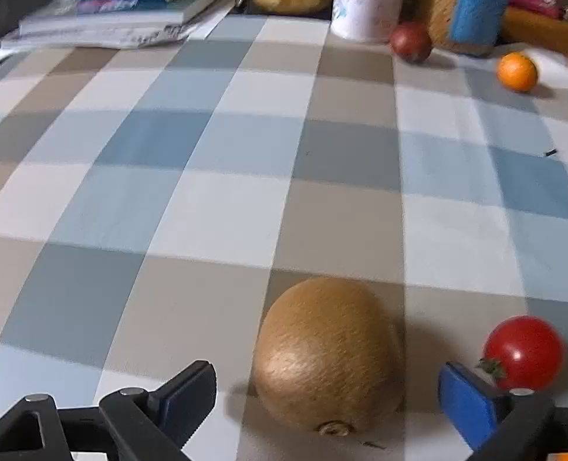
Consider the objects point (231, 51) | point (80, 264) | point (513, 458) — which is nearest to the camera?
point (513, 458)

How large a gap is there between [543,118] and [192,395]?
338 mm

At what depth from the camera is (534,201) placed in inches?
9.40

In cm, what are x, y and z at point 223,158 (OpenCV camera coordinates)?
(-3.6, -4.4, 25.9)

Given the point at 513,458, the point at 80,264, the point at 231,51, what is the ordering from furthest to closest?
the point at 231,51, the point at 80,264, the point at 513,458

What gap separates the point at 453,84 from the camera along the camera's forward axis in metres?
0.334

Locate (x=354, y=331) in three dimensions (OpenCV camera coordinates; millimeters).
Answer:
(22, 31, 132)

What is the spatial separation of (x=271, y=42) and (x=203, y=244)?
241mm

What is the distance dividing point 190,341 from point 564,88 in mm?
399

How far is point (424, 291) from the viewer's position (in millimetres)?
195

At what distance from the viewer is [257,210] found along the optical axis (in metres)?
0.230

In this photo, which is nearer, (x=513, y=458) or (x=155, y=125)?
(x=513, y=458)

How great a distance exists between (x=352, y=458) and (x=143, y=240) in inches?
5.65

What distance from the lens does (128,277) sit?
0.657 ft

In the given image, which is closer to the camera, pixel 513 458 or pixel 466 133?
pixel 513 458

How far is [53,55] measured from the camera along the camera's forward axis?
0.384 m

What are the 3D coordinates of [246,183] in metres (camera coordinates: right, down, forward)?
(-0.021, -0.026, 0.244)

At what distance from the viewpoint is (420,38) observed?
33.5 centimetres

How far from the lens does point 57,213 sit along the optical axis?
0.230m

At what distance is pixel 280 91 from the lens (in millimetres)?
312

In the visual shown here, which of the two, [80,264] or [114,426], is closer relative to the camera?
[114,426]

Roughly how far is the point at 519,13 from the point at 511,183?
0.359m

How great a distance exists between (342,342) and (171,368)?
0.079m
